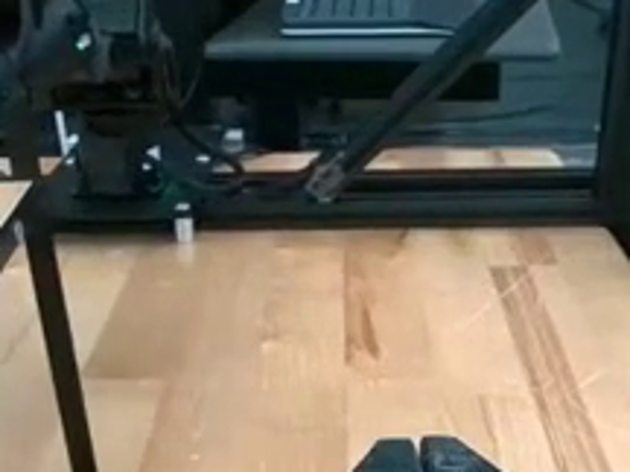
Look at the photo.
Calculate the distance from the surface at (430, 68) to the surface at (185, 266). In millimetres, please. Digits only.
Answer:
211
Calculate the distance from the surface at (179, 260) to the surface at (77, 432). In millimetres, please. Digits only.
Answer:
260
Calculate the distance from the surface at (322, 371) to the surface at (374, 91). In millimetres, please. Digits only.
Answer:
496
